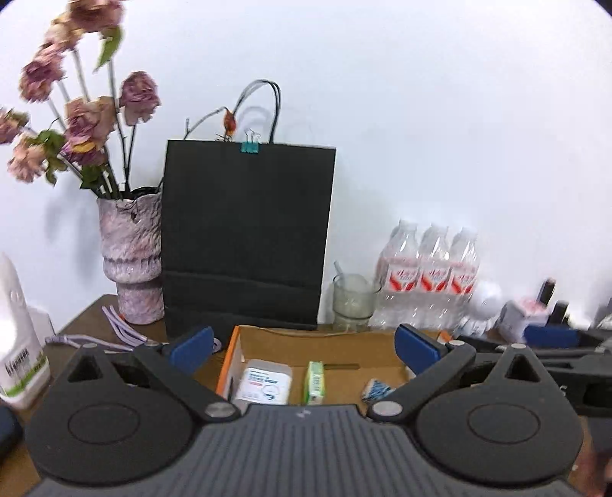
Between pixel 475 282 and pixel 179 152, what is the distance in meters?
0.572

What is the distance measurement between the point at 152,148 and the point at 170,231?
7.91 inches

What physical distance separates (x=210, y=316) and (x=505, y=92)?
686mm

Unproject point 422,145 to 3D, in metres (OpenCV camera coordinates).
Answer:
(0.203, -0.192, 0.441)

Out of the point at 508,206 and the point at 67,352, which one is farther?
the point at 508,206

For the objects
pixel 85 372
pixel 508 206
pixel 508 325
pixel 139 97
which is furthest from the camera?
pixel 508 325

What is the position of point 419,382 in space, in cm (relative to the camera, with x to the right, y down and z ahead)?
(3.1, 3.4, 6.7)

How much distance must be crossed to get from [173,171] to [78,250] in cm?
41.8

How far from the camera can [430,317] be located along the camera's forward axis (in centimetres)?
50.6

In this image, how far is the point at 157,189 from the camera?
0.437 m

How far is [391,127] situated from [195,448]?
49.7 centimetres

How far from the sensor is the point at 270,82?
39.0cm

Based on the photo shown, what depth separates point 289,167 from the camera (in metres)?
0.370

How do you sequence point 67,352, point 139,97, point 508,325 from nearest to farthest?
point 139,97 < point 67,352 < point 508,325

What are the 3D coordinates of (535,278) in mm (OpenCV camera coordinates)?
(546, 53, 513)

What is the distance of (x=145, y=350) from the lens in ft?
0.279

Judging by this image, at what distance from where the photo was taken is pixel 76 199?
50.0cm

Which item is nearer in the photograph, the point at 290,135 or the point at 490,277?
the point at 290,135

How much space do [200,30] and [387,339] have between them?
63.4 cm

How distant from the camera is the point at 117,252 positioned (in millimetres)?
395

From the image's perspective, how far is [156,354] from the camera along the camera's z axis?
0.277 feet

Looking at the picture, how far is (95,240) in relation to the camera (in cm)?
52.7

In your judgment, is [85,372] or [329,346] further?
[329,346]
